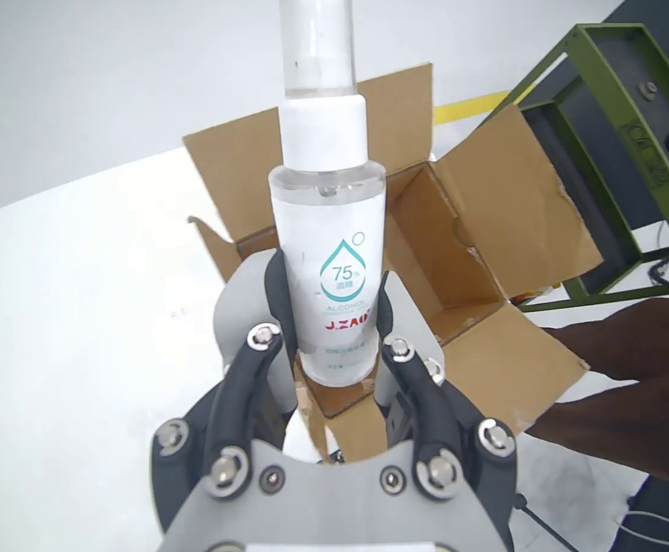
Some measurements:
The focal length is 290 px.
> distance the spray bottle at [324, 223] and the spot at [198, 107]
approximately 140.0 cm
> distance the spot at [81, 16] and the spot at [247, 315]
approximately 191.9 cm
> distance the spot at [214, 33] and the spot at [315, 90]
approximately 167.8 cm
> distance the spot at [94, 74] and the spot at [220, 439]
approximately 166.6 cm
